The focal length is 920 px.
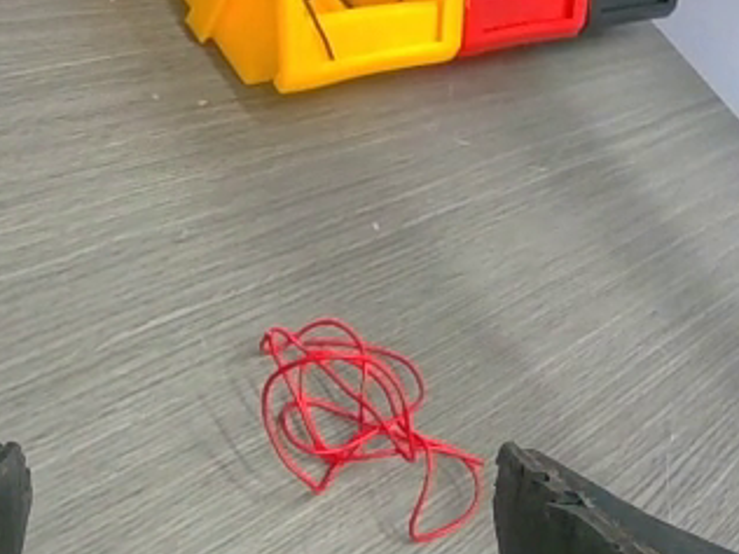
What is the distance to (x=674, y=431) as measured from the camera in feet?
1.389

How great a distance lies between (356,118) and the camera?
440mm

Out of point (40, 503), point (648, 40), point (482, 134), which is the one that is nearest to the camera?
point (40, 503)

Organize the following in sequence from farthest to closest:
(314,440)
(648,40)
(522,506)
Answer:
1. (648,40)
2. (314,440)
3. (522,506)

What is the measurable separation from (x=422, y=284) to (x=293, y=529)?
0.138 metres

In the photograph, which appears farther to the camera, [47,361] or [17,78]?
[17,78]

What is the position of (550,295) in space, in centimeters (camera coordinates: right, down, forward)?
(8.3, 0.9, 43.5)

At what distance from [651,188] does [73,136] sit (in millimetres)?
336

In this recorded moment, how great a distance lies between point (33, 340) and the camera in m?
0.284

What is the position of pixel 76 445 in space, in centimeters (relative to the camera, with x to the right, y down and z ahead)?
(-8.9, 5.1, 26.9)

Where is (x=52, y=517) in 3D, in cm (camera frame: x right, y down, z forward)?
(-9.1, 6.9, 25.2)

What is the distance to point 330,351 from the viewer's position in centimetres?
34.4

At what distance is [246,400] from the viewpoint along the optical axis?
31.2 cm

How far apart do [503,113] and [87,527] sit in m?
0.336

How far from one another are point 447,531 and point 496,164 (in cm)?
21.6

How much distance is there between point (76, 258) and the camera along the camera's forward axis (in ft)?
1.019

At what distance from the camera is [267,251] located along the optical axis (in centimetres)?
36.0

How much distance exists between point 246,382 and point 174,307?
3.7 centimetres

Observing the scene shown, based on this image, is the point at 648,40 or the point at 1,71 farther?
the point at 648,40

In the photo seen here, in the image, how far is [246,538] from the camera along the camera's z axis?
28.1cm

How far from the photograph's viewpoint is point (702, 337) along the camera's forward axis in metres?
0.480

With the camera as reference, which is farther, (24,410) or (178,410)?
(178,410)

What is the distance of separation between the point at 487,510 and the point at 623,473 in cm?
8.0
